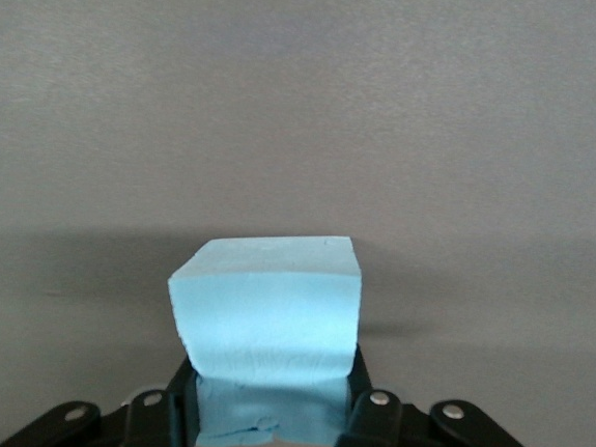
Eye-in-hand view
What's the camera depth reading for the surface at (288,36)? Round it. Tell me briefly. Close to 17cm.
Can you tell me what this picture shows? A light blue, foam-like block sits between the black jaws of a gripper in front of a plain grey surface.
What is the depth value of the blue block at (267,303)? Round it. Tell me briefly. Close to 13cm.
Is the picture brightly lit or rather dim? Rather dim
